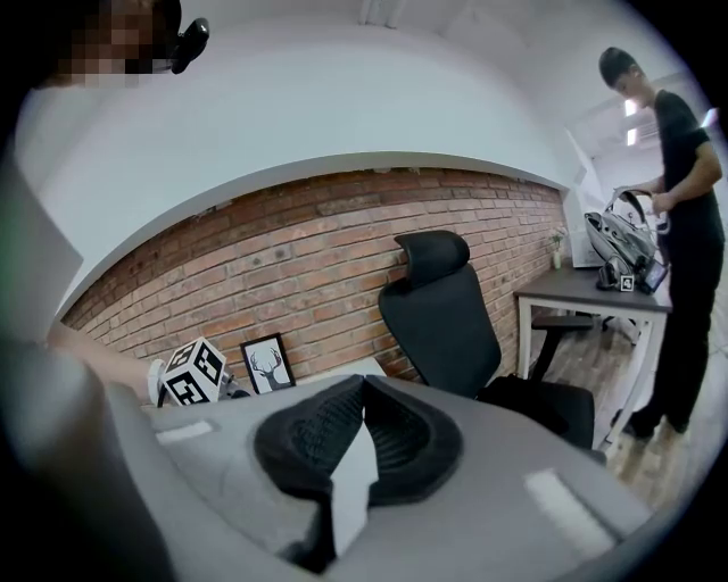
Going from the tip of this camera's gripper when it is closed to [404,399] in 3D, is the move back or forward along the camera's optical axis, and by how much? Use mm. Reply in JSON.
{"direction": "back", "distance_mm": 32}

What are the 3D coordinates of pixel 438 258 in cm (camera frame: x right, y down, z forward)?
(23.3, -10.2, 51.9)

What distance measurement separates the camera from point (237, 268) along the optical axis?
0.511 meters

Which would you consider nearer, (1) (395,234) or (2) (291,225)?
(2) (291,225)

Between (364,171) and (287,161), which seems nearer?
(287,161)

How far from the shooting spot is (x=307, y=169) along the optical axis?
1.535ft

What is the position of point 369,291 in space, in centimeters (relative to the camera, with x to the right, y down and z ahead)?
(1.3, 0.4, 62.1)

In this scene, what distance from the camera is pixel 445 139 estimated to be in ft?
1.716

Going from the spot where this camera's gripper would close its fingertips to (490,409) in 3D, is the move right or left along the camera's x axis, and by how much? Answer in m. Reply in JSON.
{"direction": "right", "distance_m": 0.061}

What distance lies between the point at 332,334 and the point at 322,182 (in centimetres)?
56.1

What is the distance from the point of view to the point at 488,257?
76.0cm

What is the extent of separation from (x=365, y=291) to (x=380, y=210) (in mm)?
314

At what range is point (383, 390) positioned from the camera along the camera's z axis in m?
0.085

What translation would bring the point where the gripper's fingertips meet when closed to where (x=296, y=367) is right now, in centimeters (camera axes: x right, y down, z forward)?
(-24.5, 22.9, 46.4)

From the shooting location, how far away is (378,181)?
61.2 centimetres

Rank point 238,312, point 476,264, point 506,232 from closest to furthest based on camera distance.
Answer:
point 238,312 → point 476,264 → point 506,232

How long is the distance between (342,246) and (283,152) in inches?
14.01

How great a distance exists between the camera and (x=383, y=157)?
50.0 cm

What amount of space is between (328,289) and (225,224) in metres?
0.447

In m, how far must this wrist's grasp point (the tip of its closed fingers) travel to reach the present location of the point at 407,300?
0.394

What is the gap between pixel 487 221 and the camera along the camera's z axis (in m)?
0.756

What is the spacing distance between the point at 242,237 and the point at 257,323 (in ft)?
1.008

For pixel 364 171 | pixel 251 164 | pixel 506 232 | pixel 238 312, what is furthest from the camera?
pixel 506 232

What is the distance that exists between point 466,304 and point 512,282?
1.733 feet

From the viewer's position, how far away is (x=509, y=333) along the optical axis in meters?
0.827

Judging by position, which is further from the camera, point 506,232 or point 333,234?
point 506,232

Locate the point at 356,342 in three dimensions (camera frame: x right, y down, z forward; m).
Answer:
(-0.033, 0.194, 0.618)
